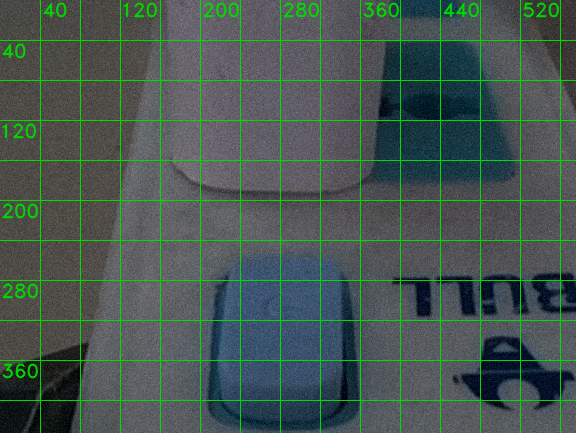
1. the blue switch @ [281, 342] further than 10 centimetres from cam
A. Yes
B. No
B
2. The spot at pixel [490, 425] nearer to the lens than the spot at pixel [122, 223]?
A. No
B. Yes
B
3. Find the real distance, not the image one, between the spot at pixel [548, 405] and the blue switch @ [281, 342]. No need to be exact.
2 centimetres.
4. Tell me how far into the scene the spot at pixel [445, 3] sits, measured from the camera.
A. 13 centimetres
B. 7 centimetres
A
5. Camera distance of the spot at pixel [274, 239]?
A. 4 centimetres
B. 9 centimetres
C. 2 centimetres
B
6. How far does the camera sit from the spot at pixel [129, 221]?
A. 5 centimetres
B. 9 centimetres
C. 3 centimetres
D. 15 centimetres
B
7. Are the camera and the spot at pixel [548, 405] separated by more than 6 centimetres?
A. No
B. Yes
B
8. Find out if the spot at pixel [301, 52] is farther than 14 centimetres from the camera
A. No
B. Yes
A
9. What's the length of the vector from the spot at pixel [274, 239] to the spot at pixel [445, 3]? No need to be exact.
6 centimetres.
